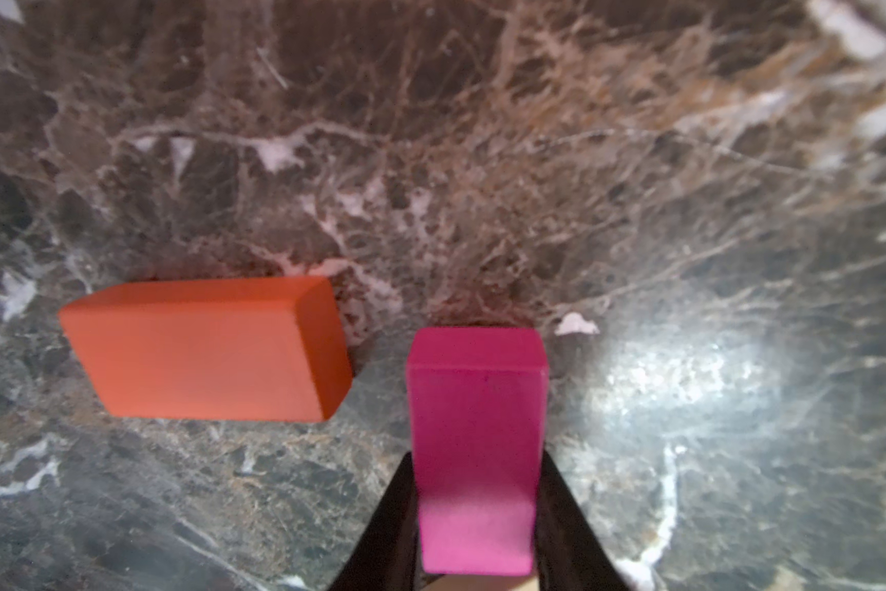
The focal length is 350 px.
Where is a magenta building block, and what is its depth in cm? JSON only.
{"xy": [475, 371], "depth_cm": 6.8}
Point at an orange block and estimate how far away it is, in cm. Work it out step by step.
Pixel: (202, 350)
Edge pixels: (78, 357), (345, 347)
Size in the image = sqrt((345 - 78)^2 + (357 - 347)^2) = 267 px
Physical size: about 6.2 cm
Depth = focal length * physical size / size in the image = 350 * 6.2 / 267 = 8.1 cm
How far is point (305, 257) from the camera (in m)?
0.082
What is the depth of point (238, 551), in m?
0.127
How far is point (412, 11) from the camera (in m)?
0.063
